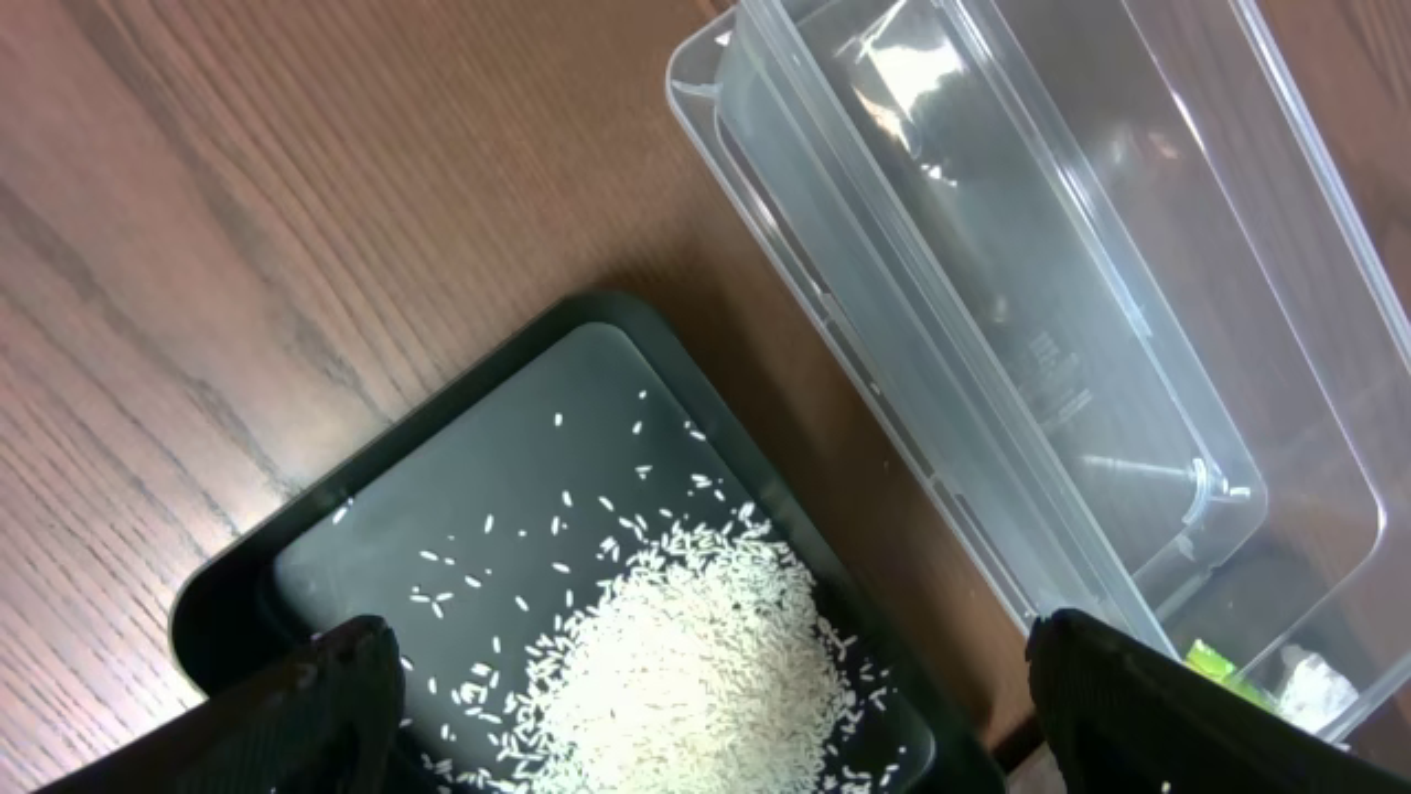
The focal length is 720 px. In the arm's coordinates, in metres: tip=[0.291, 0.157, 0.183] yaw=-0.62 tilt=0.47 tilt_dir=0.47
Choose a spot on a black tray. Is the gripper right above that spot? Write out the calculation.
Black tray: at (316, 570)
Spot straight below the gripper: (596, 466)
Gap right in the image ~ -0.103 m
Gap up in the image ~ -0.037 m
Image right, in the arm's axes = (cos(yaw), sin(yaw)) = (cos(-0.62), sin(-0.62)) = (0.814, -0.581)
Image up, in the arm's axes = (-sin(yaw), cos(yaw)) = (0.581, 0.814)
Move = gap right * image right + gap up * image up = -0.103 * (0.814, -0.581) + (-0.037) * (0.581, 0.814) = (-0.105, 0.030) m
Goal = tip + move = (0.291, 0.157) + (-0.105, 0.030) = (0.186, 0.187) m
Distance to move = sqrt((-0.105)**2 + 0.030**2) = 0.109 m
Lined up (within 0.02 m)? 0.109 >= 0.02, so no
